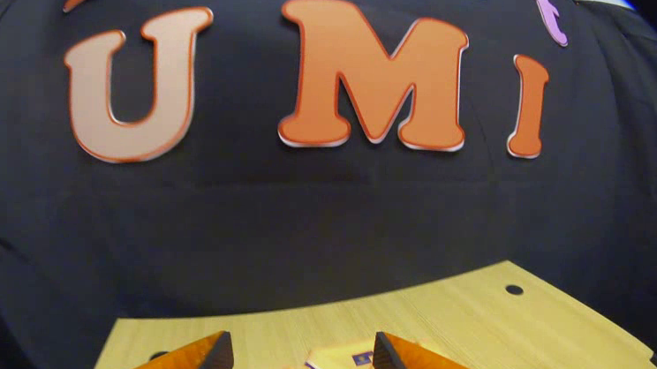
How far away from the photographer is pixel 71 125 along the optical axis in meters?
0.359

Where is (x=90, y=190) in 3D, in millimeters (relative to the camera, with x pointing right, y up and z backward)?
(-445, 8, -395)

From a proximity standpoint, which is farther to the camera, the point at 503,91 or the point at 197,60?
the point at 503,91

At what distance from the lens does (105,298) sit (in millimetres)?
431

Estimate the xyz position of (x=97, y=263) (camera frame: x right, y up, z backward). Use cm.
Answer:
(-47.7, -16.7, -41.8)

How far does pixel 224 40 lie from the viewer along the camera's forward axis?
16.11 inches

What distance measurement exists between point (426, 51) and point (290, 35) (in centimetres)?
26.8

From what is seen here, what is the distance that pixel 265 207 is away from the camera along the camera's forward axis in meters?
0.501

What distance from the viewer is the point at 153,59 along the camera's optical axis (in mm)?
386

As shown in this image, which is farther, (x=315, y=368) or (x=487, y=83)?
(x=487, y=83)

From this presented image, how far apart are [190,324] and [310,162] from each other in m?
0.468

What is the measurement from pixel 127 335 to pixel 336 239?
20.97 inches

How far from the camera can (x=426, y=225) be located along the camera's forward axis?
61.3 centimetres

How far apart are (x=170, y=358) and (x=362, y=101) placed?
492mm

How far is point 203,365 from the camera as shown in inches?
3.58

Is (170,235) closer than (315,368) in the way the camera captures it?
No

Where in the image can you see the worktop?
(533,331)

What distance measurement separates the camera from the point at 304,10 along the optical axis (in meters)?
0.419
